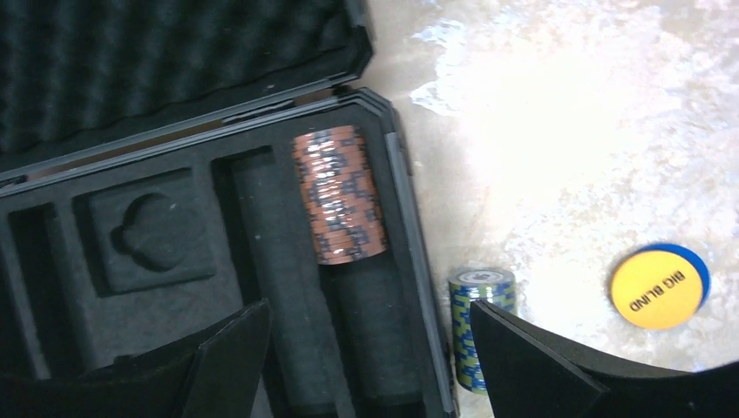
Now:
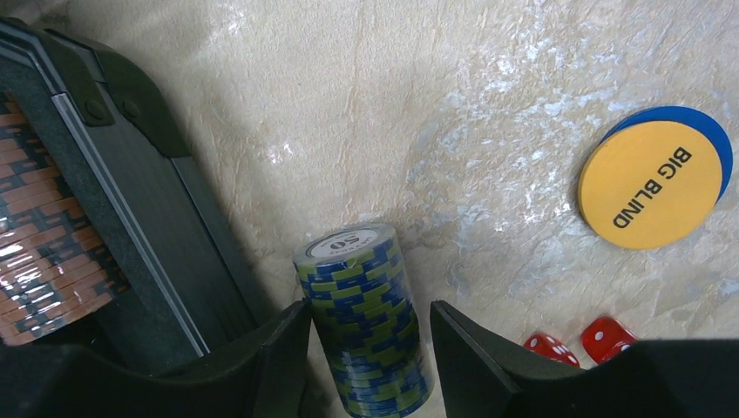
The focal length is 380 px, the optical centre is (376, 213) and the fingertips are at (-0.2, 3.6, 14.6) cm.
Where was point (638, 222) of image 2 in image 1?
[645, 310]
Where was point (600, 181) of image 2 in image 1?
[626, 279]
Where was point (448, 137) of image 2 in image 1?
[538, 228]
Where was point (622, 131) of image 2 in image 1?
[645, 252]
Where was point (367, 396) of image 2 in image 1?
[472, 373]
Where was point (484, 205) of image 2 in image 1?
[550, 274]
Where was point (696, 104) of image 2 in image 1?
[693, 248]
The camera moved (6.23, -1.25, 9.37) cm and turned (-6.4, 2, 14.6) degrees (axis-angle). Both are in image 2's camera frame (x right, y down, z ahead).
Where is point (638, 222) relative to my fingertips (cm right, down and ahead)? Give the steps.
Match in image 1: (645, 310)
Lens distortion: small
With the camera's turn undone = (645, 310) rotated by (6.4, -2, -14.6) degrees = (632, 198)
Disparity in y = 198 − 222 = -24 px
Pixels from centre = 198 − 213 = -15 px
Depth = (focal length × move down − pixels from centre × move ahead) / disparity = (380 × (-1.25) − (-15) × 9.37) / (-24) = (-475 − (-140.55)) / (-24) = -334.45 / (-24) = 13.9 cm
Right of the camera = (x − centre x) × depth / focal length = (638 − 376) × 13.9 / 380 = 9.6 cm
Down from the camera = (y − centre y) × depth / focal length = (222 − 213) × 13.9 / 380 = 0.3 cm
Offset = (right, down, depth) − fingertips = (9.6, 0.3, 13.9) − (-0.2, 3.6, 14.6) = (9.8, -3.3, -0.7) cm
If I closed now, would that point be between the fingertips? no
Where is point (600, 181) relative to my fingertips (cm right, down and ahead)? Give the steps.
Match in image 1: (626, 279)
Lens distortion: small, but there's too little parallax to triangulate reliably
Depth by eye ≈ 13.9 cm
Right of the camera = (x − centre x) × depth / focal length = (600 − 376) × 13.9 / 380 = 8.2 cm
Down from the camera = (y − centre y) × depth / focal length = (181 − 213) × 13.9 / 380 = -1.2 cm
Offset = (right, down, depth) − fingertips = (8.2, -1.2, 13.9) − (-0.2, 3.6, 14.6) = (8.4, -4.8, -0.7) cm
If I closed now, would that point be between the fingertips? no
